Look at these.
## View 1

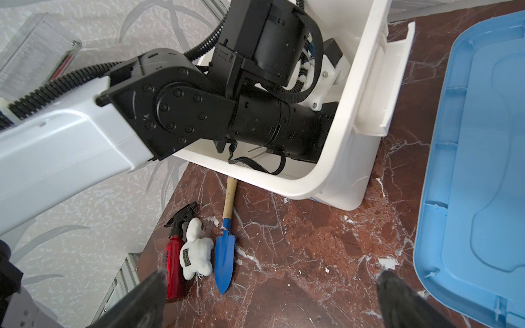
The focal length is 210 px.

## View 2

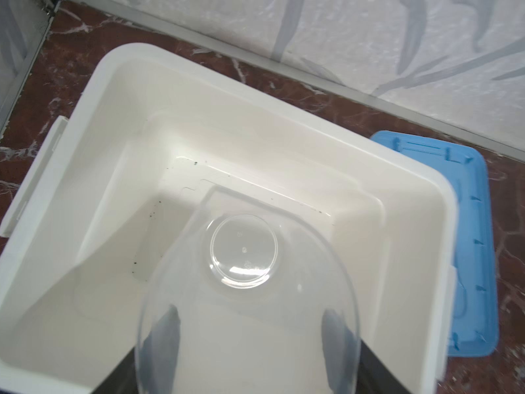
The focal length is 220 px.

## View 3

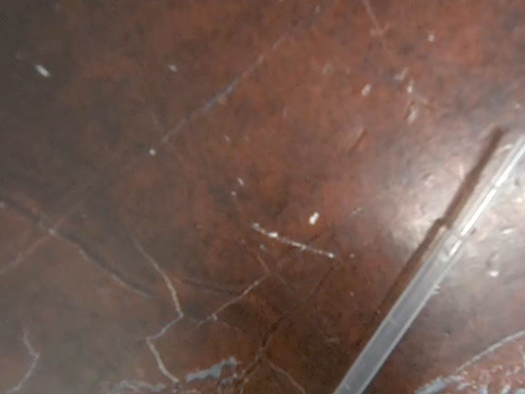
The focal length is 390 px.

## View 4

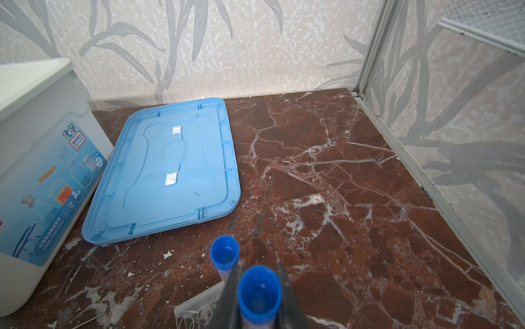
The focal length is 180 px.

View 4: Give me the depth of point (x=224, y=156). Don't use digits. thirty-seven centimetres
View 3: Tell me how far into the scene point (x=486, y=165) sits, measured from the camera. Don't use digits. seven centimetres
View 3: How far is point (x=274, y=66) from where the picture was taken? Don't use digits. eight centimetres
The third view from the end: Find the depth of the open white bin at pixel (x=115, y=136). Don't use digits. twenty centimetres
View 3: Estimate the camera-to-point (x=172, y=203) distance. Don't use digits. eight centimetres
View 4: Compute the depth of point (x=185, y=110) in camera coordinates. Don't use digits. forty-nine centimetres
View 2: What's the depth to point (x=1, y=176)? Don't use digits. twenty-eight centimetres
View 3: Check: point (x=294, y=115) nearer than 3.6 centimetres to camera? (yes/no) no
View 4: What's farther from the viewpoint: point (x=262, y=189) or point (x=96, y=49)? point (x=96, y=49)
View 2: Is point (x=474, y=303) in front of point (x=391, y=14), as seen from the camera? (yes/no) no
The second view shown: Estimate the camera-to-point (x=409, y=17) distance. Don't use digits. thirty-one centimetres
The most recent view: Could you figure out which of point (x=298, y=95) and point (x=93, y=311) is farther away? point (x=298, y=95)
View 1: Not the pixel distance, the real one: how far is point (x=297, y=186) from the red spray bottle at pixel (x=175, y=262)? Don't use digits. thirty-nine centimetres
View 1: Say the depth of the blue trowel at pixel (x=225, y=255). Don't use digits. forty centimetres
